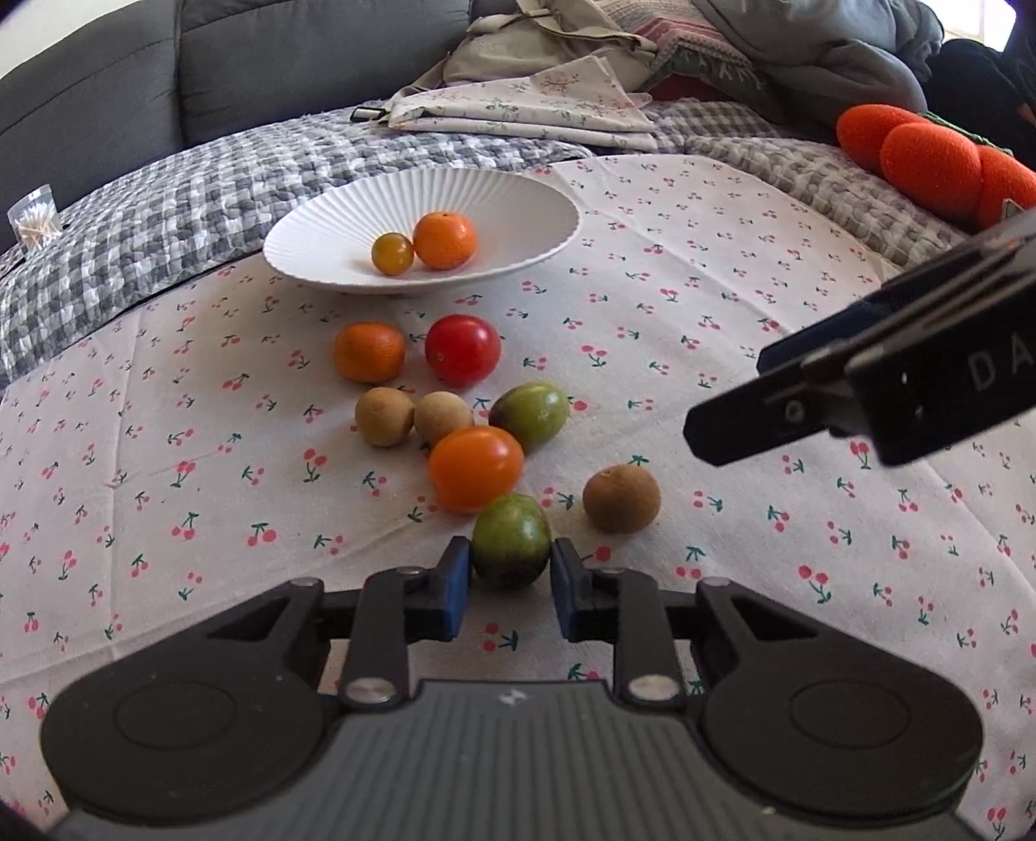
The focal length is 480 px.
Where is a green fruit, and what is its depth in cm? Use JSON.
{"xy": [512, 530], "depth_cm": 14.8}
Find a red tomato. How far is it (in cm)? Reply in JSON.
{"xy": [461, 345], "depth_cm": 22.9}
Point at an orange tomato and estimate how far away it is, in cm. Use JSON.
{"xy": [476, 465], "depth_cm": 18.2}
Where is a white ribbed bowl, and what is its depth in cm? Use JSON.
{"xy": [523, 220], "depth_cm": 32.9}
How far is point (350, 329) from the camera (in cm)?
22.8
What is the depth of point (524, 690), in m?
0.058
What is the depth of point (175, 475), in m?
0.206
